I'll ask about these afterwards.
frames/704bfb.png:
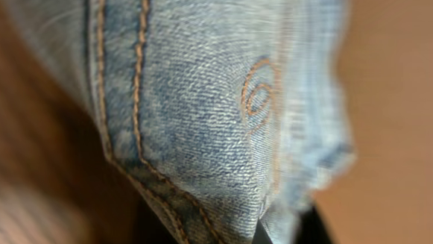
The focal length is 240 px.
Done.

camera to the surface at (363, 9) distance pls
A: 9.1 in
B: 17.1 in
A
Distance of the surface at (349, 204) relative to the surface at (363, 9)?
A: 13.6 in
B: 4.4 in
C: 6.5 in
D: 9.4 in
D
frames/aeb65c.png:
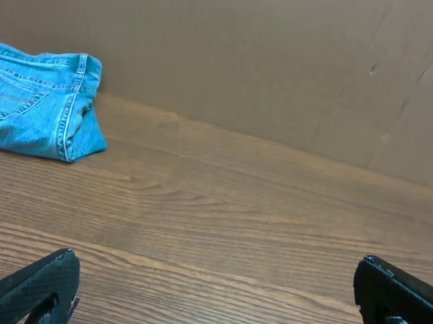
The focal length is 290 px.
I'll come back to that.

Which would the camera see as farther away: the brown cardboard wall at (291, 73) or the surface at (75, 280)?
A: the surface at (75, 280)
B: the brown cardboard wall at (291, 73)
B
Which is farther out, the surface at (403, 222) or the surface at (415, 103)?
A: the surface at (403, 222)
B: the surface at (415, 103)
B
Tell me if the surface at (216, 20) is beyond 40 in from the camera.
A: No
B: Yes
A
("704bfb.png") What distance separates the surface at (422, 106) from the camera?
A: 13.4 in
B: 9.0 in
B
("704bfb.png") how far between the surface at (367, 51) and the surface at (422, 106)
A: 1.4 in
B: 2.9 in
B
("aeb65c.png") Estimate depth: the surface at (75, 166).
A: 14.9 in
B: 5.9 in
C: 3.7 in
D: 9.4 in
A
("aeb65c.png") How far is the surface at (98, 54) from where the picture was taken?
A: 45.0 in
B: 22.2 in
B
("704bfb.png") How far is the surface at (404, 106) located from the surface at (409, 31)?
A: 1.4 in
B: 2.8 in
B
